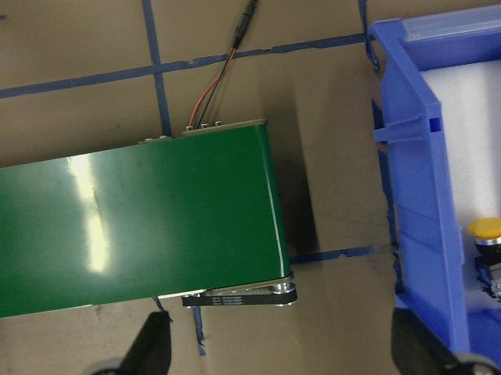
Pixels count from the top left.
Q: Camera view: the yellow button left or right of the gripper?
A: right
Q: What forward advance puts the fingertips level with the yellow button (centimetres)?
A: 21.2 cm
